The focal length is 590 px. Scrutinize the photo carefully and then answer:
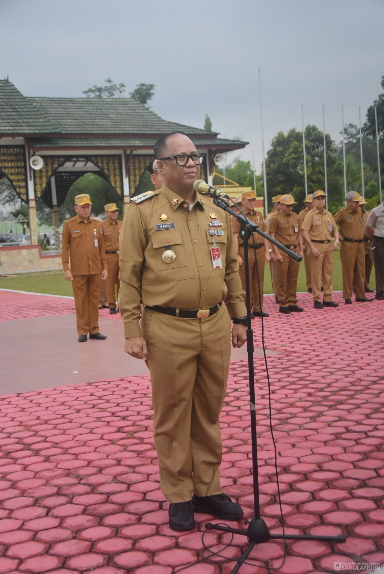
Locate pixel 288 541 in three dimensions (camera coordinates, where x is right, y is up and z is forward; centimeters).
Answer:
(47, -124, 288)

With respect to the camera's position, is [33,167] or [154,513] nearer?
[154,513]

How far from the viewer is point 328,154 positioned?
49.4 m

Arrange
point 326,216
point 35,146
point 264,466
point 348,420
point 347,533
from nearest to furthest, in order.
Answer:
point 347,533 < point 264,466 < point 348,420 < point 326,216 < point 35,146

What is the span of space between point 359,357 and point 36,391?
353cm

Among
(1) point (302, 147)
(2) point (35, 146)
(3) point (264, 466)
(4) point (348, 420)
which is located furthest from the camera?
(1) point (302, 147)

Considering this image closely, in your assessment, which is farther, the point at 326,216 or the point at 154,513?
the point at 326,216

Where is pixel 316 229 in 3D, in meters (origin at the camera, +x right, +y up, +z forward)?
(2.24, 1.04, 10.66)

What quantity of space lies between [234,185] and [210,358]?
4824cm

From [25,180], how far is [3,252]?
11.2 feet

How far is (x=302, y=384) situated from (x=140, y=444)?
2.00 meters

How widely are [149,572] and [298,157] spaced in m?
47.8

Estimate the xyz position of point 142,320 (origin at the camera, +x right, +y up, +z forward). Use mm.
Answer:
(-274, -185, 3254)

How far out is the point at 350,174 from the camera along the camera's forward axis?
198 ft

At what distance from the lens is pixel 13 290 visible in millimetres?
17719

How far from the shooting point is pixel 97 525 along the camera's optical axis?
315cm

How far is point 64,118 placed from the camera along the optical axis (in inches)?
1117

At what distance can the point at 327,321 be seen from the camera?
30.1 feet

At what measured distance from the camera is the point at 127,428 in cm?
472

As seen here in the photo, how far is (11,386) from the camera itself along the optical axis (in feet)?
20.5

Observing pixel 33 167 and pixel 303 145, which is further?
pixel 303 145

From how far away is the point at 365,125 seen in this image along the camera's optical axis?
52438 mm

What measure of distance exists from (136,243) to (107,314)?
345 inches
